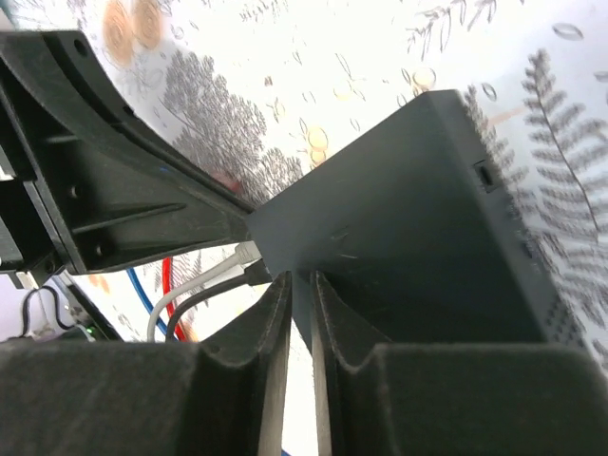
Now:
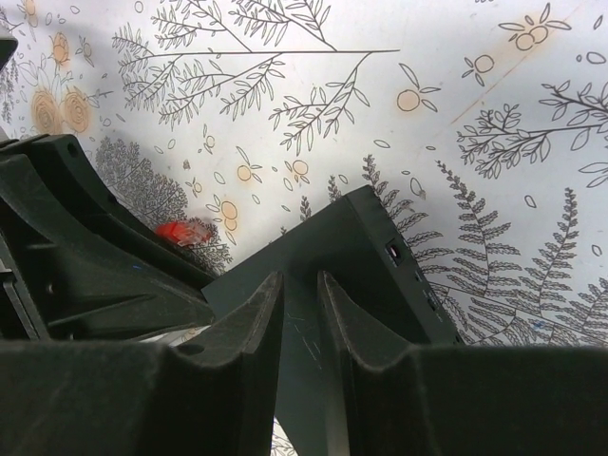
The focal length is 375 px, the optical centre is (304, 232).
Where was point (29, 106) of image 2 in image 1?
[101, 22]
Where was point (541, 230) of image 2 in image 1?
out of view
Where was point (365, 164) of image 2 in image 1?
[530, 66]
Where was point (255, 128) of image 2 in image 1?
[363, 24]
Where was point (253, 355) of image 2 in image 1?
on the gripper
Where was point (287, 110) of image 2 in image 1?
out of view
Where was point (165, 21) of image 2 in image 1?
out of view
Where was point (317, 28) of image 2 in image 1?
out of view
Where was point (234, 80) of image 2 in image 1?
out of view
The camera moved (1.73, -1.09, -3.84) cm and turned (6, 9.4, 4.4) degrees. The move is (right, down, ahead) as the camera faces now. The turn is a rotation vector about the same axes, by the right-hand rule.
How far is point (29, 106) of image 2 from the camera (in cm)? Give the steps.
Same point in image 1: (101, 22)
Lens distortion: small
With the camera's turn undone = (101, 22) rotated by (-6, -9.4, -4.4) degrees = (11, 70)
Parallax in y = 70 − 106 = -36 px
Pixels from centre = 70 − 232 = -162 px
Depth = (focal length × move down − pixels from centre × move ahead) / parallax = (375 × (-1.09) − (-162) × (-3.84)) / (-36) = (-408.75 − 622.08) / (-36) = -1030.83 / (-36) = 28.6 cm
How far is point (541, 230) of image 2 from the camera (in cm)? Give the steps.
Same point in image 1: out of view, so can't triangulate
Depth ≈ 13.0 cm
